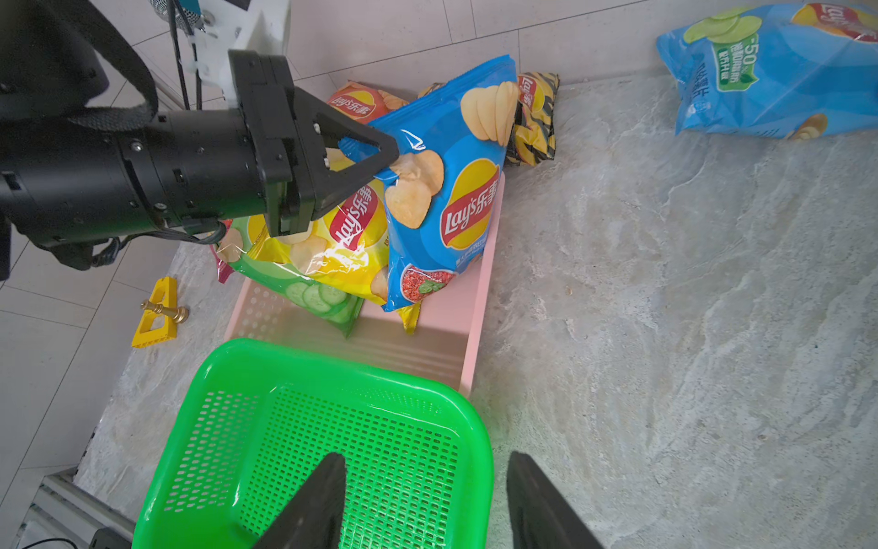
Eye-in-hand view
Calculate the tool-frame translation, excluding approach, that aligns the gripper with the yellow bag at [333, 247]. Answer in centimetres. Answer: 10.7 to the left, 2.7 down
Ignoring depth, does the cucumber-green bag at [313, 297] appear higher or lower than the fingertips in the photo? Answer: Higher.
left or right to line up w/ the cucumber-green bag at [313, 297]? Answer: left
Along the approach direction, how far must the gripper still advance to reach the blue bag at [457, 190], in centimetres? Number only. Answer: 21.5
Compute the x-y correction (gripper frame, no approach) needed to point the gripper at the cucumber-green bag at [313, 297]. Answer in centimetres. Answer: 14.7 to the left, 9.5 down
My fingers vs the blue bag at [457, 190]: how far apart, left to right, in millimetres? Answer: 25 to the right
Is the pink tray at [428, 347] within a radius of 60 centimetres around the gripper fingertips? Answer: Yes.
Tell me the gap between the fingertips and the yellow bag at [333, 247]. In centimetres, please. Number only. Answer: 28.9
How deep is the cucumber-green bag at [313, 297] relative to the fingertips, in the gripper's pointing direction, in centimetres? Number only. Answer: 28.5
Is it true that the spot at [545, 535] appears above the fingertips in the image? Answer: No.
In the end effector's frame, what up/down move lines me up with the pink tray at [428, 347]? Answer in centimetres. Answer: 15.6 down
